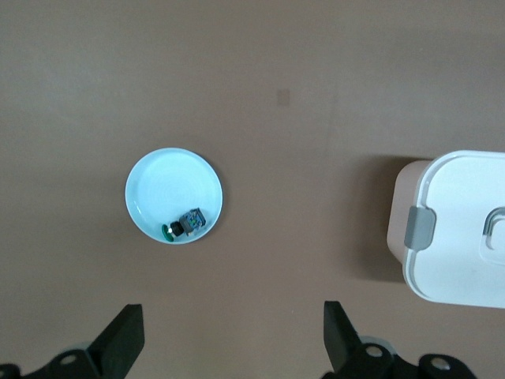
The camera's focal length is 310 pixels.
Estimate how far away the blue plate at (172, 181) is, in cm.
58.5
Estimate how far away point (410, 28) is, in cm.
54.5
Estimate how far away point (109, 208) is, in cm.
60.3
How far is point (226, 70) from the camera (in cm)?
55.8
